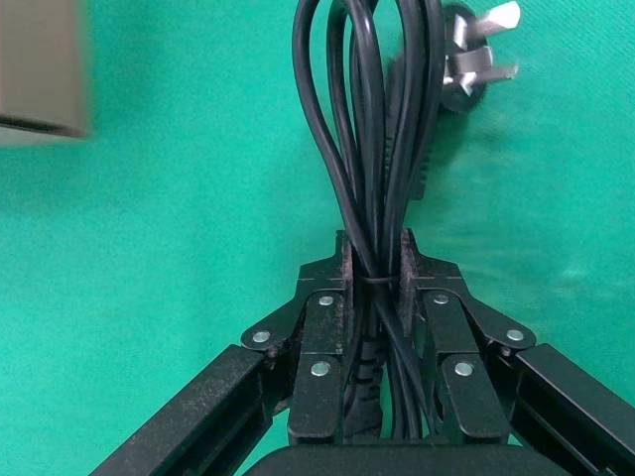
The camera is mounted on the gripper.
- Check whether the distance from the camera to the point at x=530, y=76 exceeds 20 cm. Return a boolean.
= false
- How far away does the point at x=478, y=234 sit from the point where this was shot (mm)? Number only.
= 159
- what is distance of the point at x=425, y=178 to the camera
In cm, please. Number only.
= 16.5
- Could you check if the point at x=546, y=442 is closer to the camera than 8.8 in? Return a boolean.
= true
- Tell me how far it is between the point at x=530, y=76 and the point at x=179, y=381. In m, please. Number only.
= 0.208
